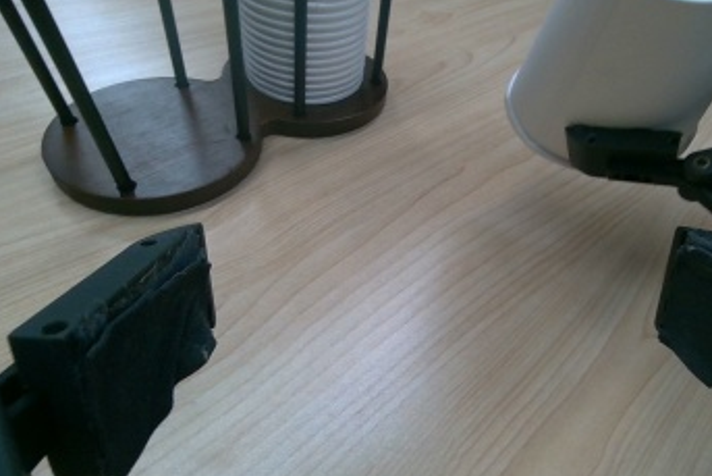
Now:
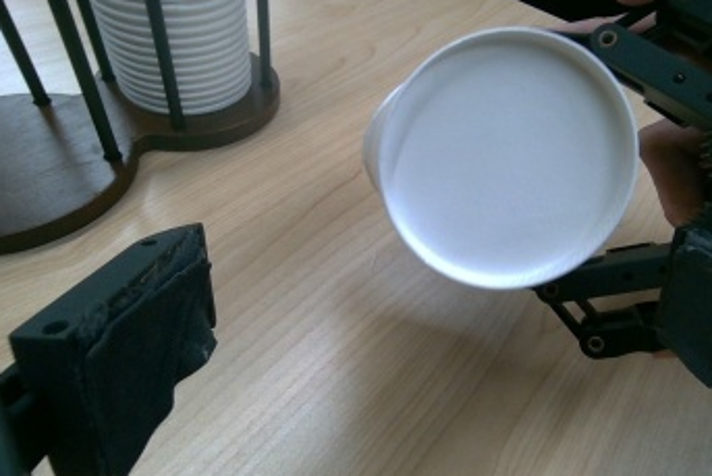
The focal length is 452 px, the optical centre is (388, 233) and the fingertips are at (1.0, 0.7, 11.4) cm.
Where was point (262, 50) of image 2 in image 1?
[378, 49]
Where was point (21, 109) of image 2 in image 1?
[166, 90]
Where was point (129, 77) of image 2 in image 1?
[260, 67]
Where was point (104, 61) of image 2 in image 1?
[237, 51]
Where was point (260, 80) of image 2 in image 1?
[371, 77]
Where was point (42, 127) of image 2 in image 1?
[183, 107]
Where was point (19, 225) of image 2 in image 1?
[167, 190]
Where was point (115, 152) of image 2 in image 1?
[246, 133]
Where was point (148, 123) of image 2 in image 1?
[273, 109]
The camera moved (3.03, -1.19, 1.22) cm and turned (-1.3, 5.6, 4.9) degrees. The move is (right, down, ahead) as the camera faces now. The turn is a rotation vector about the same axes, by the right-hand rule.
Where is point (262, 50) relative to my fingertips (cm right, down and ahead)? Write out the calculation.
Same point in image 1: (378, 49)
Lens distortion: small
Without the rotation = (378, 49) rotated by (1.3, -5.6, -4.9) degrees = (317, 39)
Parallax in x = 317 - 262 = 55 px
Pixels from centre = 317 - 388 = -71 px
Depth = (focal length × move right - pixels from centre × move ahead) / parallax = (452 × 3.03 - (-71) × 1.22) / 55 = (1369.56 - (-86.62)) / 55 = 1456.18 / 55 = 26.5 cm
Right of the camera = (x - centre x) × depth / focal length = (262 - 388) × 26.5 / 452 = -7.4 cm
Down from the camera = (y - centre y) × depth / focal length = (50 - 233) × 26.5 / 452 = -10.7 cm
From the fingertips = (right, down, depth) - fingertips = (-7.4, -10.7, 26.5) - (1.0, 0.7, 11.4) = (-8.4, -11.4, 15.1) cm
Between the fingers? no
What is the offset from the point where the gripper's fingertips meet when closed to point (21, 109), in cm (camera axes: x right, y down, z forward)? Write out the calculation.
Same point in image 1: (166, 90)
Lens distortion: small
Without the rotation = (166, 90) rotated by (1.3, -5.6, -4.9) degrees = (93, 93)
Parallax in x = 93 - 21 = 72 px
Pixels from centre = 93 - 388 = -295 px
Depth = (focal length × move right - pixels from centre × move ahead) / parallax = (452 × 3.03 - (-295) × 1.22) / 72 = (1369.56 - (-359.9)) / 72 = 1729.46 / 72 = 24.0 cm
Right of the camera ≈ -19.7 cm
Down from the camera ≈ -6.7 cm
From the fingertips = (right, down, depth) - fingertips = (-19.7, -6.7, 24.0) - (1.0, 0.7, 11.4) = (-20.7, -7.4, 12.6) cm
Between the fingers? no
